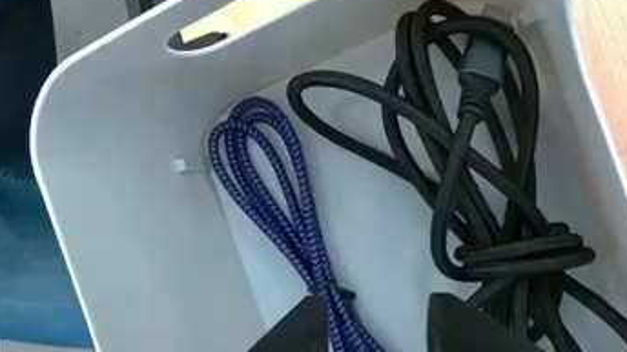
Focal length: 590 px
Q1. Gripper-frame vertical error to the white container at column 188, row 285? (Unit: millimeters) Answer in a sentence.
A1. For the arm to point straight at the white container at column 188, row 285, its up/down shift in the gripper frame is 33 millimetres down.

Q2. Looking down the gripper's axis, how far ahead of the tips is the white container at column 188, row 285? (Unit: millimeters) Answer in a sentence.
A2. The approach-axis offset between the TCP and the white container at column 188, row 285 is 77 millimetres.

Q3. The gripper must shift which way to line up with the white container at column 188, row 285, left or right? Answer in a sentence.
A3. Relative to the end effector, the white container at column 188, row 285 falls on the left.

